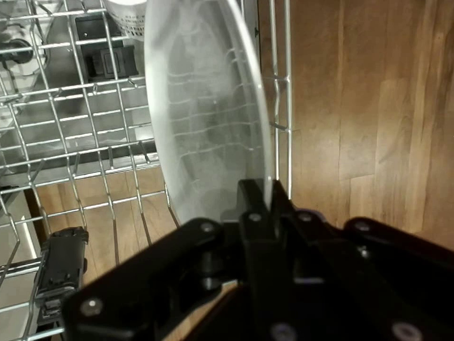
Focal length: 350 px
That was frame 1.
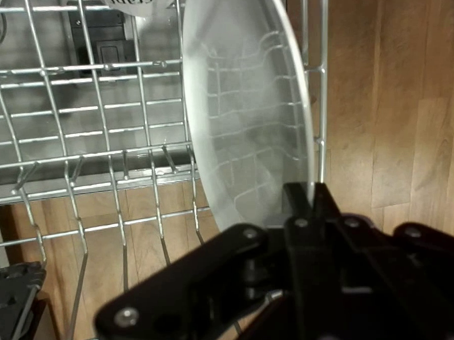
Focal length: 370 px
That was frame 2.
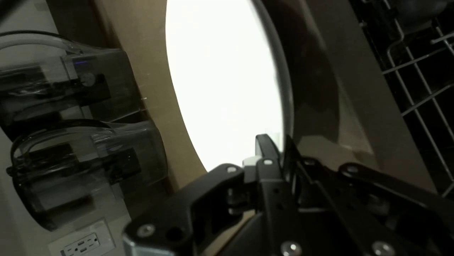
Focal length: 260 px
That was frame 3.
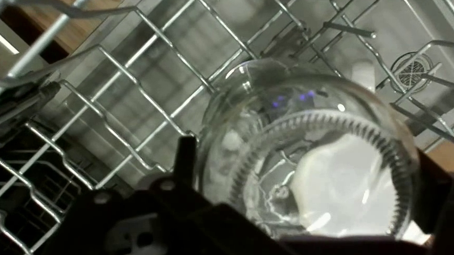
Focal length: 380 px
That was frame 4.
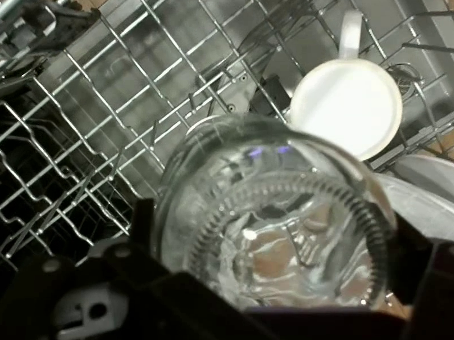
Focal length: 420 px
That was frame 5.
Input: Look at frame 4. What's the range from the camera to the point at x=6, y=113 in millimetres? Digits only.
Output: 211
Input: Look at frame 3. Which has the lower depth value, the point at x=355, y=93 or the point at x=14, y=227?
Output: point at x=355, y=93
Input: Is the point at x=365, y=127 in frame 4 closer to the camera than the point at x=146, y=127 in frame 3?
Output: Yes
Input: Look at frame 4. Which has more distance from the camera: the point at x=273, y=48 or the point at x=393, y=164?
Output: point at x=273, y=48
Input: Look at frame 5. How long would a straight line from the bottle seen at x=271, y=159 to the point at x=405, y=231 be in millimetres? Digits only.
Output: 51
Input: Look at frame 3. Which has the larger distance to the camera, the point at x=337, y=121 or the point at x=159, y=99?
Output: point at x=159, y=99
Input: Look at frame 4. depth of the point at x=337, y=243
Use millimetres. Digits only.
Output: 95
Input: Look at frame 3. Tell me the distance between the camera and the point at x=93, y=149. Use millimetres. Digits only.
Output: 517
